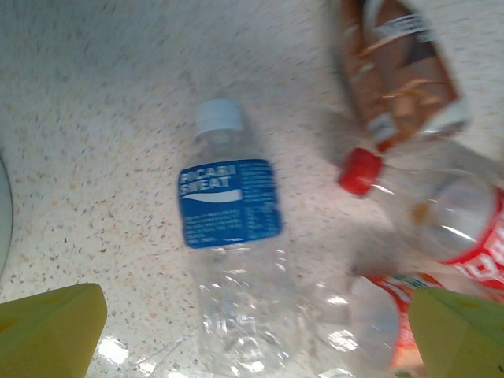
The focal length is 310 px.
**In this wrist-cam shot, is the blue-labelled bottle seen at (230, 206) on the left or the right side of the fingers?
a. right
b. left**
b

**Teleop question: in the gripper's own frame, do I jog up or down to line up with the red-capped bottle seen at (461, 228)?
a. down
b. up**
a

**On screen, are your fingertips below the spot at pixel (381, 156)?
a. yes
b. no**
a

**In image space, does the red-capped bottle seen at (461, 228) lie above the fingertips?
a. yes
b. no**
a

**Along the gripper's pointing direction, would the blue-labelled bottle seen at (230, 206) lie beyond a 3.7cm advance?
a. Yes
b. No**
a

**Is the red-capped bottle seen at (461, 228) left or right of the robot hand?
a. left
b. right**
b

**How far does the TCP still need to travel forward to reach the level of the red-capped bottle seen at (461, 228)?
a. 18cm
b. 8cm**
b

